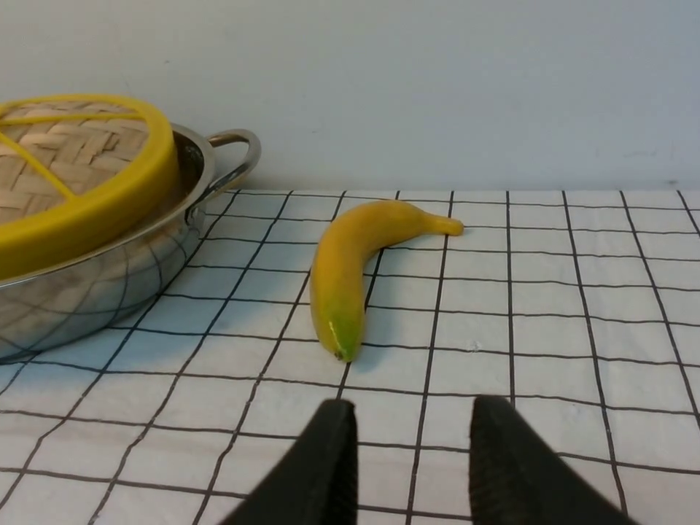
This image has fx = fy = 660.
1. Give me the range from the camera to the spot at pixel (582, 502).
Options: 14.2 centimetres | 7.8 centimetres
7.8 centimetres
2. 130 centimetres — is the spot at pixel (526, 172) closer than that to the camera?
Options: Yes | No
Yes
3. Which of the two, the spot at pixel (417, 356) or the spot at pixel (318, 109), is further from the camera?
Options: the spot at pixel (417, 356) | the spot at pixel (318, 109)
the spot at pixel (318, 109)
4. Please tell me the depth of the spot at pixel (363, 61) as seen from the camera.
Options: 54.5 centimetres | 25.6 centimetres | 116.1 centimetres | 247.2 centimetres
54.5 centimetres
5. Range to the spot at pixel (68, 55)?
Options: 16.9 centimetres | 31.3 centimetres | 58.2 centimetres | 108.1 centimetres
58.2 centimetres
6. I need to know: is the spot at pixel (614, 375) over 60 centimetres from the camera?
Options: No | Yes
No
